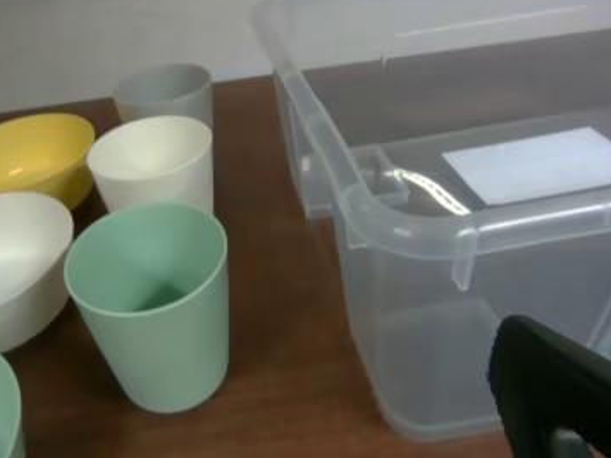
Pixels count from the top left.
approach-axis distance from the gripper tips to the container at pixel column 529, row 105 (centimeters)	35
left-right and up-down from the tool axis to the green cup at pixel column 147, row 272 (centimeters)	4 to the left; 12 down
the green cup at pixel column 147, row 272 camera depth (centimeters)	30
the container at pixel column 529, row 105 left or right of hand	right
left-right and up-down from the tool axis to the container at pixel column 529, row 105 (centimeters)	24 to the right; 9 down
